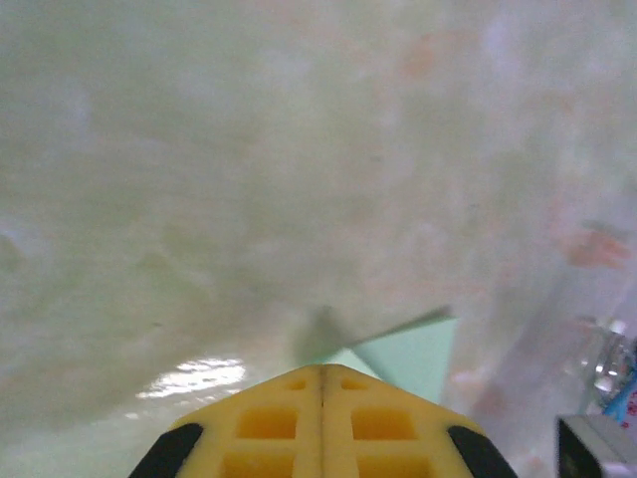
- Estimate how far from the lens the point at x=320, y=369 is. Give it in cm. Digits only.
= 8.6
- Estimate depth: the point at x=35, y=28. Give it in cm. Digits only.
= 6.2
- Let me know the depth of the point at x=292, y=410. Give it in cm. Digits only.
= 7.0
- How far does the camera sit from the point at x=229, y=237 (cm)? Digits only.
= 9.3
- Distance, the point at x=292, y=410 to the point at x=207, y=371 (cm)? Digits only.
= 3.7
